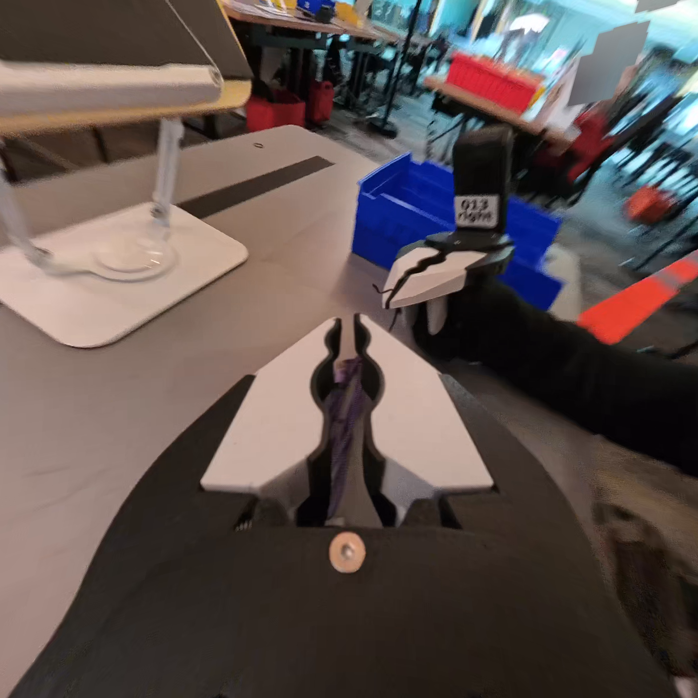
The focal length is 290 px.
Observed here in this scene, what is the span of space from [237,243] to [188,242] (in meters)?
0.060

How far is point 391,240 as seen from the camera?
16.24 inches

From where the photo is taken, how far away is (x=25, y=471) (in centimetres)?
20.3

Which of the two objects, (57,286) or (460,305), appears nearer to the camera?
(460,305)

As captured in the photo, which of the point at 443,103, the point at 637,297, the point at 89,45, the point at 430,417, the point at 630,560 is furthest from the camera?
the point at 443,103

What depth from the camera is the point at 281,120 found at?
2343 millimetres

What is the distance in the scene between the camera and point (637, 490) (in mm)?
1155

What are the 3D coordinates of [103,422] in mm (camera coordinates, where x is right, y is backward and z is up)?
(-195, -233, -59)

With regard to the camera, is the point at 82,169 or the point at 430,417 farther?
the point at 82,169

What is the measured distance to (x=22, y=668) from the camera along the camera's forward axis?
0.154 metres

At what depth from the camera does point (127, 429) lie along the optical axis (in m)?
0.234

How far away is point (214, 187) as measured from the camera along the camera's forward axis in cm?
48.1

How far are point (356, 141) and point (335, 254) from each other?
10.459 feet

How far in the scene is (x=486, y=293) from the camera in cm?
27.6

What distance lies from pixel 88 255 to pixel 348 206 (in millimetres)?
403

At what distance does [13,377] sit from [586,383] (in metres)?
0.529

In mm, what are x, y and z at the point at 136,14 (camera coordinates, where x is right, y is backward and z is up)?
(-166, -228, 261)
